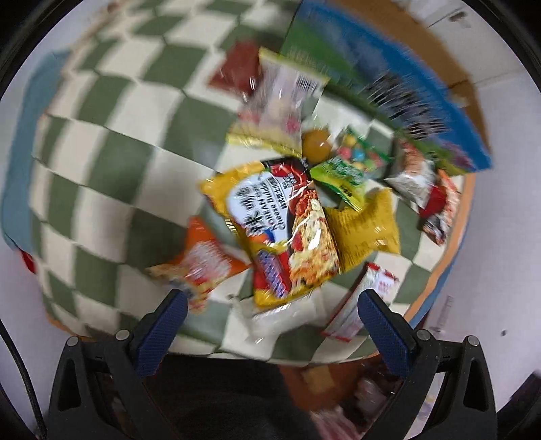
Tell me the distance from the viewpoint to the big yellow noodle packet at column 274, row 230.
A) 13.8 inches
B) 7.2 inches
B

camera to pixel column 102, row 164 longer than camera to pixel column 385, row 125?
A) Yes
B) No
B

Between the big yellow noodle packet at column 274, row 230 and pixel column 385, row 125, what's the distance?
A) 3.7 inches
B) 13.1 inches
C) 7.0 inches
D) 2.0 inches
C

which one closer to camera, pixel column 429, row 210 or pixel column 146, row 218?
A) pixel column 429, row 210
B) pixel column 146, row 218
B

How far from pixel column 146, row 218 is pixel column 302, row 276?
A) 6.3 inches
B) 3.3 inches
C) 1.7 inches
A

